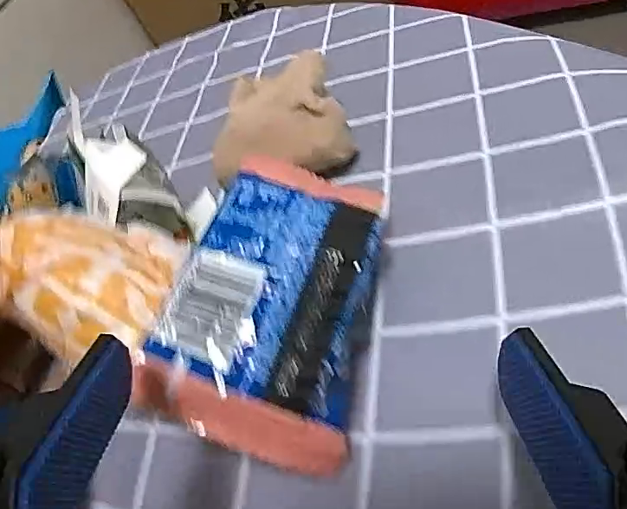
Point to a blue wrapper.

276,302

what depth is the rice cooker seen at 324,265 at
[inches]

not in view

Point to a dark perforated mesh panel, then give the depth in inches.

no dark perforated mesh panel in view

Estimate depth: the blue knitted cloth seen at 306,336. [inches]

not in view

